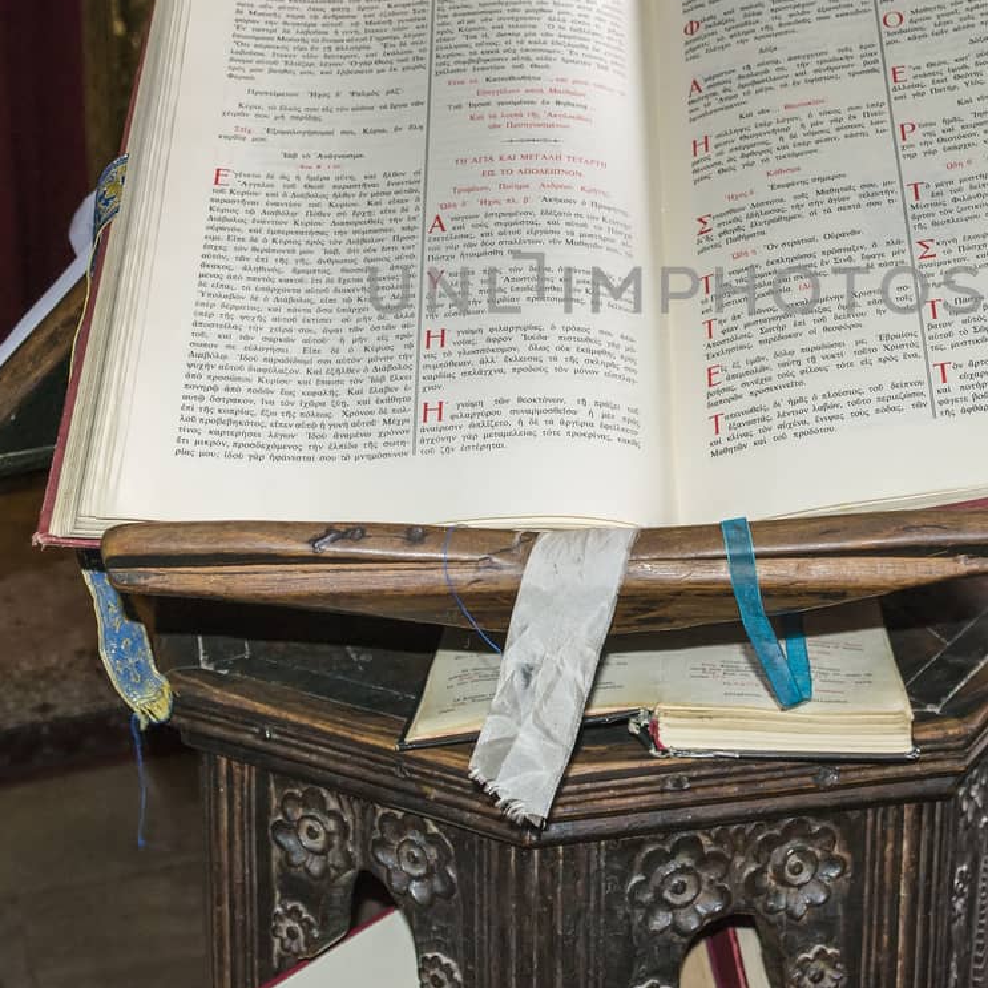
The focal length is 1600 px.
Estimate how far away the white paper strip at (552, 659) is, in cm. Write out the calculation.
Opposite edges: (586, 528), (506, 815)
Actual size ≈ 13.5 cm
Apparent size = √((586 - 506)² + (815 - 528)²) = 298 px
Distance from the camera = focal length × actual size / apparent size = 1600 × 13.5 / 298 = 72.5 cm
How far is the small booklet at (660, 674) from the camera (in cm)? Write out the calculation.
Opposite edges: (425, 680), (904, 680)
Actual size ≈ 25.1 cm
Apparent size = 904 - 425 = 479 px
Distance from the camera = focal length × actual size / apparent size = 1600 × 25.1 / 479 = 83.8 cm
